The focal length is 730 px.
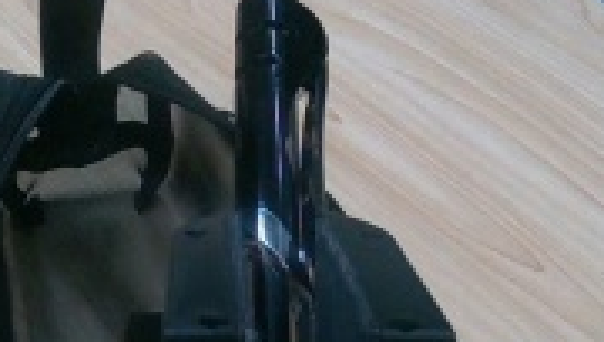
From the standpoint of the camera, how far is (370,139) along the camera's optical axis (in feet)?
1.01

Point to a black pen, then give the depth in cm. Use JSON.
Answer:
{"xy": [276, 95], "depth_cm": 13.3}

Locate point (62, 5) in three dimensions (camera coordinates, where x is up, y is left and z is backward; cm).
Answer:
(4.7, 6.8, -20.3)

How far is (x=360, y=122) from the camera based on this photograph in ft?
1.03

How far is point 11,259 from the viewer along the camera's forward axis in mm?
228

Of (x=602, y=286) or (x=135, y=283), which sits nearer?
(x=135, y=283)

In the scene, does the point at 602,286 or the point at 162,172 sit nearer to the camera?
the point at 162,172

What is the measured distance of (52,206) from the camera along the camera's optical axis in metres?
0.25

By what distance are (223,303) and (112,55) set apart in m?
0.25

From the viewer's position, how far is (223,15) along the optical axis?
349 millimetres

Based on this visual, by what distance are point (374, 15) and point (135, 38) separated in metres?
0.12

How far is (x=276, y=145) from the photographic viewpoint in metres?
0.13

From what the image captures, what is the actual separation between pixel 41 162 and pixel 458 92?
0.19 metres

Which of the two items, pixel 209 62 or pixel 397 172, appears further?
pixel 209 62

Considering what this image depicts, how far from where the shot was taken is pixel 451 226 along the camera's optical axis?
28.3cm

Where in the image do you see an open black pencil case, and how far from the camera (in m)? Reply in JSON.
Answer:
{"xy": [48, 259], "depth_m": 0.231}

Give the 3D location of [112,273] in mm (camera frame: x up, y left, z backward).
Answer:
(-34, 63, -234)

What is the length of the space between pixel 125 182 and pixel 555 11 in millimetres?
257

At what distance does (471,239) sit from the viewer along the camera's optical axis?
11.05 inches
